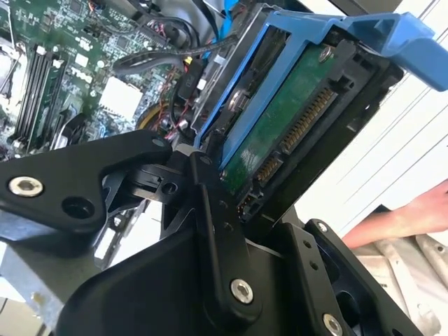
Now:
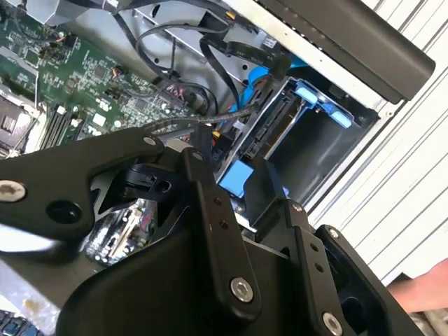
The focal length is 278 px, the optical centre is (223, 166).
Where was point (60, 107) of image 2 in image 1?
[39, 47]
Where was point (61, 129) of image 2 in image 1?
[44, 70]
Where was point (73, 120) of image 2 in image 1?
[54, 61]
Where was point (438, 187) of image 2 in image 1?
[419, 121]
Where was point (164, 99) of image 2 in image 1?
[146, 36]
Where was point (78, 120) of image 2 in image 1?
[60, 61]
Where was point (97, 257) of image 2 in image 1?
hidden
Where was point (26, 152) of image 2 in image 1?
[12, 96]
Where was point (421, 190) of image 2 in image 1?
[402, 125]
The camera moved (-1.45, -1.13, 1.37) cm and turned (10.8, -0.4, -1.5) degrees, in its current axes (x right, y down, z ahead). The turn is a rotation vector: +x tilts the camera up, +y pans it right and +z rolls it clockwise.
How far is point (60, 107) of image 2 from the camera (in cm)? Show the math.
Same point in image 1: (39, 47)
Lens distortion: small
With the camera's turn undone = (39, 47) rotated by (-10.8, 0.4, 1.5) degrees = (55, 101)
Parallax in y = 101 - 107 = -6 px, too small to triangulate
Estimated depth ~ 32.9 cm
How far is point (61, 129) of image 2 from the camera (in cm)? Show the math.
Same point in image 1: (44, 70)
Lens distortion: small
With the camera's turn undone = (44, 70) rotated by (-10.8, 0.4, 1.5) degrees = (57, 122)
Parallax in y = 122 - 129 = -7 px, too small to triangulate
Estimated depth ~ 33.9 cm
